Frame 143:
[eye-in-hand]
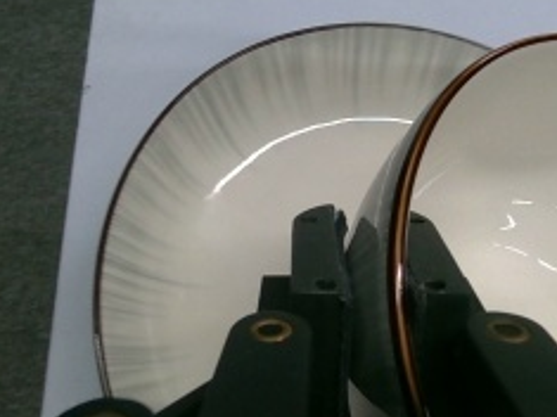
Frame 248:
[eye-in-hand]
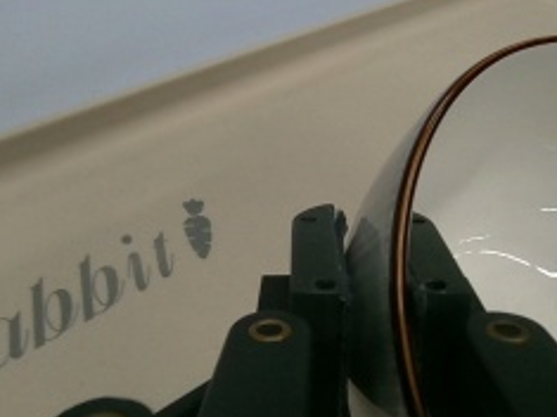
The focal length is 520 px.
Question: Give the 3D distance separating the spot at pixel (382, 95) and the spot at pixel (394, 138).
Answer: That's roughly 0.8 inches.

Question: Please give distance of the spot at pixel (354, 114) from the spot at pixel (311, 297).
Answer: Just about 5.5 inches.

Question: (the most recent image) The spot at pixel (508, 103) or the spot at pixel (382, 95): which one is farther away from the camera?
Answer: The spot at pixel (382, 95), by depth.

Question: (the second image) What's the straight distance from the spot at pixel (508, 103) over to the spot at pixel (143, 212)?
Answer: Straight line: 4.2 inches.

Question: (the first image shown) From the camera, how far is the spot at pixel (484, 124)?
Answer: Estimated at 4.0 inches.

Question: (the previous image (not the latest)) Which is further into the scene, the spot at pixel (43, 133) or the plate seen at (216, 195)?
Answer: The spot at pixel (43, 133) is deeper.

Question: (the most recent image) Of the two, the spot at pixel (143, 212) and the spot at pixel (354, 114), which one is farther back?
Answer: Probably the spot at pixel (354, 114).

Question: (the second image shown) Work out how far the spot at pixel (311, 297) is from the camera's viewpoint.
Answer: 2.7 inches, roughly.

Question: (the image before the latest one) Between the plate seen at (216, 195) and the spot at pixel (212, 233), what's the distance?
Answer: Around 0.5 inches.

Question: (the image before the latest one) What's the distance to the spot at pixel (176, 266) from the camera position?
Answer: Its depth is about 5.9 inches.

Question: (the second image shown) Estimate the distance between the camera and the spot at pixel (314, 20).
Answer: About 8.8 inches.

